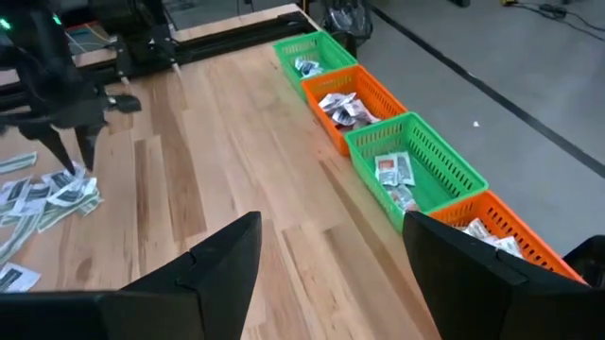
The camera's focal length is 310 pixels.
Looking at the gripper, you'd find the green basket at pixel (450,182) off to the right in this shot.
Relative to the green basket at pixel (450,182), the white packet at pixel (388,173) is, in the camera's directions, 72 mm left, 12 mm up and 31 mm forward.
